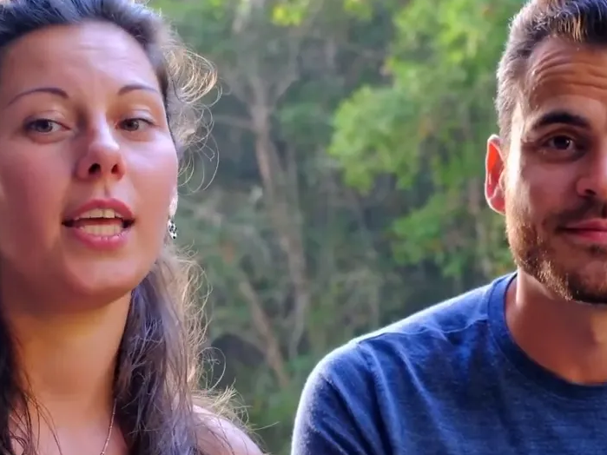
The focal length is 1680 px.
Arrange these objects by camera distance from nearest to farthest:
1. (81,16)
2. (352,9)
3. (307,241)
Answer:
(81,16)
(352,9)
(307,241)

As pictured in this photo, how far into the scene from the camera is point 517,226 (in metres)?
1.87

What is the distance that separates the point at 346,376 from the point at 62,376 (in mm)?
327

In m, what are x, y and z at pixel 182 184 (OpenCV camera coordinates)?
(-0.15, -0.05, 2.06)

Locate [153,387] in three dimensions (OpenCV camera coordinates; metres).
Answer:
(-0.16, 0.17, 1.80)

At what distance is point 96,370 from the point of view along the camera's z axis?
177 cm

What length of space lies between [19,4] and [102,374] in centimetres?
39

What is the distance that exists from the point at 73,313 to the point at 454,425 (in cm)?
44

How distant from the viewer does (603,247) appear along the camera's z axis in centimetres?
180

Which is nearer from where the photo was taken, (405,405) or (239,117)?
(405,405)

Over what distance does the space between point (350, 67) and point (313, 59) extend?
0.31m

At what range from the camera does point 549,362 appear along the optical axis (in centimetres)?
187

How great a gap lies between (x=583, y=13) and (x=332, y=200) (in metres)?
11.9

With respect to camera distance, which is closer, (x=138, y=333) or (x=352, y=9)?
(x=138, y=333)

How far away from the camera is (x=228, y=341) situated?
46.3 ft

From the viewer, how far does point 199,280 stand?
2.08 metres

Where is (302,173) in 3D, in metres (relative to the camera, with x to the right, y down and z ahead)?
(-0.01, -0.46, 14.17)

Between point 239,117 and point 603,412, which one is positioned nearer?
point 603,412

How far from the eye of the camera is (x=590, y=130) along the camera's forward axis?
1.84 metres

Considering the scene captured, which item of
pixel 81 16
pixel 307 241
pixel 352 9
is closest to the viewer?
pixel 81 16

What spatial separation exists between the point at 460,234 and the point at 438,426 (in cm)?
962

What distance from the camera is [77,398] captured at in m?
1.77

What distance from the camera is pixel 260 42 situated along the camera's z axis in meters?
13.4
